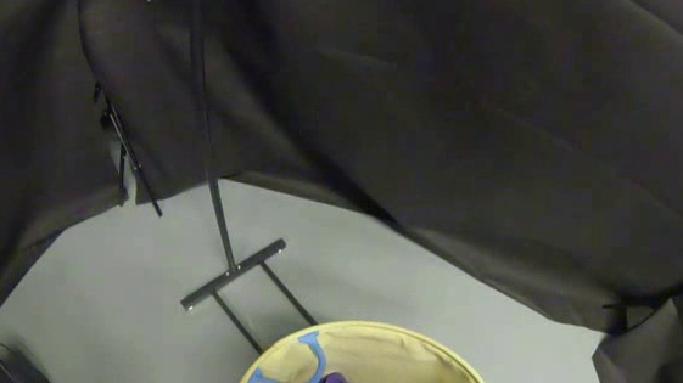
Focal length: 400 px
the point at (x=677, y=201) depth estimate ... 21 in
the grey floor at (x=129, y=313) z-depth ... 33 in
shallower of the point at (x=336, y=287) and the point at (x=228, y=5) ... The point at (x=228, y=5)
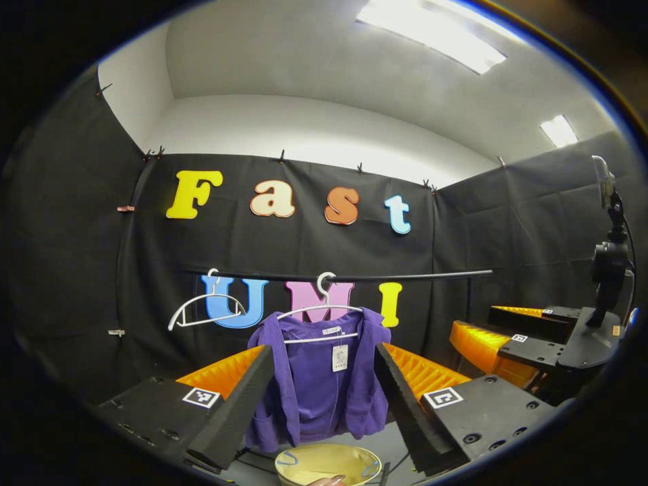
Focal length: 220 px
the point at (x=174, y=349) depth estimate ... 30 in
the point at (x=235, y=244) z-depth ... 39 in
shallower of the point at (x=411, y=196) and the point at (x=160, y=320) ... The point at (x=160, y=320)
